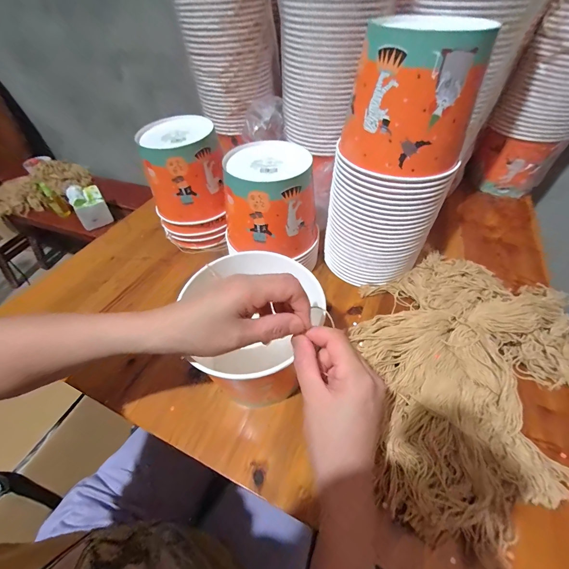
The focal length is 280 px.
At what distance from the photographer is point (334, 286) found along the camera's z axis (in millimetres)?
490

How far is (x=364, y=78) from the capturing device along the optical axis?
0.32m

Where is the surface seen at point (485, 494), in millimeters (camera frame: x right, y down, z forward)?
(185, 193, 257)

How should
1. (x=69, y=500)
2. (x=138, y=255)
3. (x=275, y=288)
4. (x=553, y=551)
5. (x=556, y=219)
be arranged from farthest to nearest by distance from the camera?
(x=556, y=219)
(x=138, y=255)
(x=69, y=500)
(x=553, y=551)
(x=275, y=288)

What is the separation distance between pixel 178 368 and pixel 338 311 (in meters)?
0.26

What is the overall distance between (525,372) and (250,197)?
44.2 cm

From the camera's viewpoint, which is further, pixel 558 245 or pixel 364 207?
pixel 558 245

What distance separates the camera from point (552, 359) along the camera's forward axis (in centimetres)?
37.4

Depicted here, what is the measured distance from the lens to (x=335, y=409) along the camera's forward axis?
21.1cm

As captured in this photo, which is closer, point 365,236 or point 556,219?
point 365,236

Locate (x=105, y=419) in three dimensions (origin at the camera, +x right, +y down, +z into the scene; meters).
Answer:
(-0.510, 0.385, 0.797)

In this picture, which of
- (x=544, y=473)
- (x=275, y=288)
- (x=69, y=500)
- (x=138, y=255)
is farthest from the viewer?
(x=138, y=255)

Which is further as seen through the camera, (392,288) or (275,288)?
(392,288)

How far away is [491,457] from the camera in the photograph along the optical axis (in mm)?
274

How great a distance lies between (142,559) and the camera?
0.856 ft

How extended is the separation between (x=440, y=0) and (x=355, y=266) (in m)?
0.39

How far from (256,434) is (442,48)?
44.8 centimetres

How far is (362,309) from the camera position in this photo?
459 mm

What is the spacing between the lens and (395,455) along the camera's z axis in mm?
284

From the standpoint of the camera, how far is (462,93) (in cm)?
28.7

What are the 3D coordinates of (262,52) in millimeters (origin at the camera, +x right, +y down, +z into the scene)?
(-43, -445, 534)

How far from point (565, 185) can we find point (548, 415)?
92.3cm

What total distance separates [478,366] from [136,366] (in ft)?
1.48
